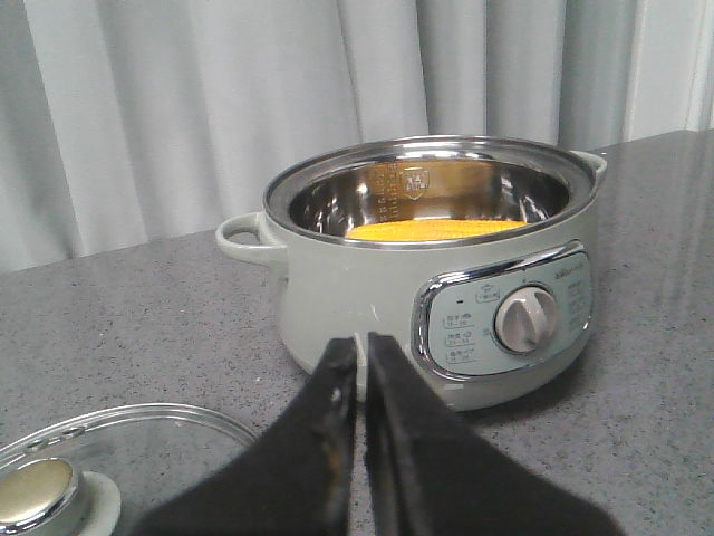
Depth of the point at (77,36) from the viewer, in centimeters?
59.9 centimeters
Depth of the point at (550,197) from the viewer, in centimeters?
43.1 centimeters
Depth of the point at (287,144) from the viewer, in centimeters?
71.0 centimeters
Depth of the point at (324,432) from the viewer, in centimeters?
7.4 centimeters
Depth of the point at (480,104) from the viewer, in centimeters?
78.2 centimeters
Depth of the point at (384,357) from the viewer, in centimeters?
10.1 centimeters
